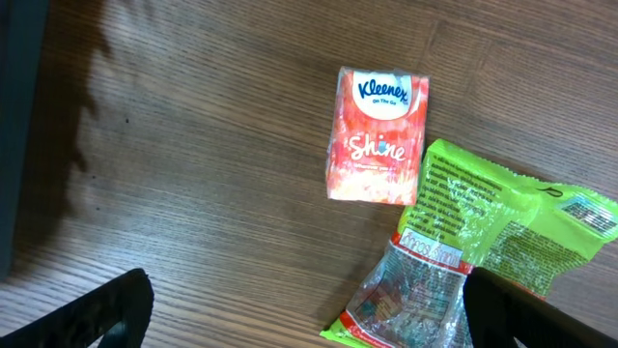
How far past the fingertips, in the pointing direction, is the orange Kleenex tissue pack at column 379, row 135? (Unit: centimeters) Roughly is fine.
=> 10 cm
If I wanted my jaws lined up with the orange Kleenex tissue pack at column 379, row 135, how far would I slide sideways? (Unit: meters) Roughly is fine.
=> 0.04 m to the right
